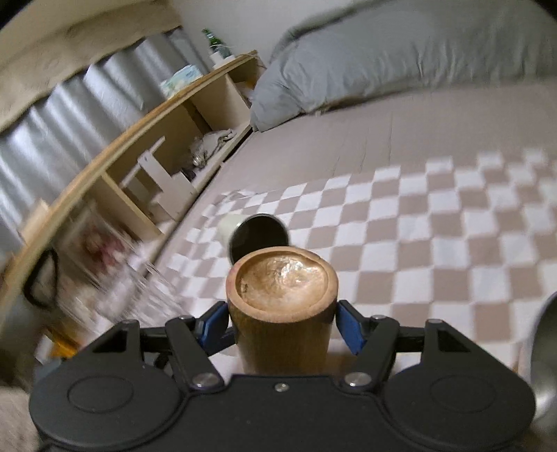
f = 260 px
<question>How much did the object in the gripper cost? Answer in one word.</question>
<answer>Unknown</answer>
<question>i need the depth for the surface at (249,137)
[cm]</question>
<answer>100.6</answer>
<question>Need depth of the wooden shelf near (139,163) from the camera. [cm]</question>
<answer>61.2</answer>
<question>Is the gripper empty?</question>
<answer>No, it is holding a rounded wooden-looking object.</answer>
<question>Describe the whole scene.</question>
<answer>A black gripper with blue pads holds a rounded brown object in a tilted indoor view. Behind it is a beige and white checkered surface, with a wooden shelf unit holding various items on the left. A grey cloth is draped over something at the top.</answer>
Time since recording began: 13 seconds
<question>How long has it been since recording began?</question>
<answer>It has been 13 seconds since recording began.</answer>
